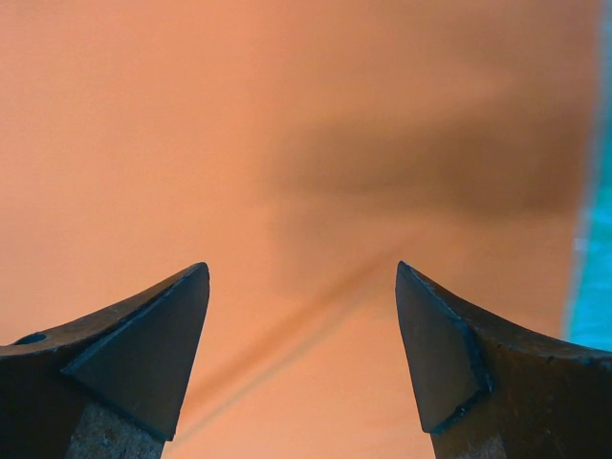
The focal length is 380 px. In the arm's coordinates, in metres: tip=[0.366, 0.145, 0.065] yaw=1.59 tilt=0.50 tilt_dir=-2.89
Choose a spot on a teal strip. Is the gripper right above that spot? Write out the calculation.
Teal strip: pixel (598, 240)
Going straight down, the gripper lands at: (317, 224)
Error right in the image ≈ 0.140 m
Error up in the image ≈ -0.003 m
Image right, in the arm's axes = (cos(yaw), sin(yaw)) = (cos(1.59), sin(1.59)) = (-0.019, 1.000)
Image up, in the arm's axes = (-sin(yaw), cos(yaw)) = (-1.000, -0.019)
Move = error right × image right + error up × image up = 0.140 × (-0.019, 1.000) + (-0.003) × (-1.000, -0.019) = (0.000, 0.140) m
New position = tip + move = (0.366, 0.145) + (0.000, 0.140) = (0.366, 0.285) m
Length of the move = √(0.000² + 0.140²) = 0.140 m
Lined up (within 0.02 m)? 0.140 ≥ 0.02, so no
